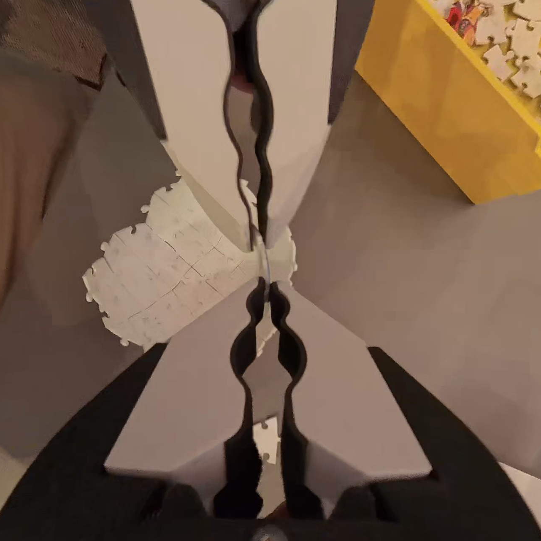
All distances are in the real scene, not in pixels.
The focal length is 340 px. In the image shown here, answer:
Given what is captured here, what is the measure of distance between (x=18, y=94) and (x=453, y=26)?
14.23 inches

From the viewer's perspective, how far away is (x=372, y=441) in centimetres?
6.6

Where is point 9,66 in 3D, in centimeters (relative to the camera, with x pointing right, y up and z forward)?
(-23.0, 17.6, 32.5)

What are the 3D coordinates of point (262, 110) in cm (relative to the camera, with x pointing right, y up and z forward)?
(-0.3, 6.0, 13.9)

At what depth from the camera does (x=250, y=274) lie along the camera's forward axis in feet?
0.749

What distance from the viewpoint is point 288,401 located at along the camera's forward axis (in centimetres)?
7.5

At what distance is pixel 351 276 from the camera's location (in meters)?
0.287

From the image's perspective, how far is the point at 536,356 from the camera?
28.0 cm

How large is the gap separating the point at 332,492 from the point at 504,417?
0.963 feet

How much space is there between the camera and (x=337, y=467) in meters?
0.061

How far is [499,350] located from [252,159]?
26.1 cm

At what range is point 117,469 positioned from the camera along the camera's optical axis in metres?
0.059

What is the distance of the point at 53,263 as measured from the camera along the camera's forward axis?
28.8cm

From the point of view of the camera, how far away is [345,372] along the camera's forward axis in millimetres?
84

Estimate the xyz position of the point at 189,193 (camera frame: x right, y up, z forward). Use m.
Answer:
(-0.053, 0.048, 0.232)
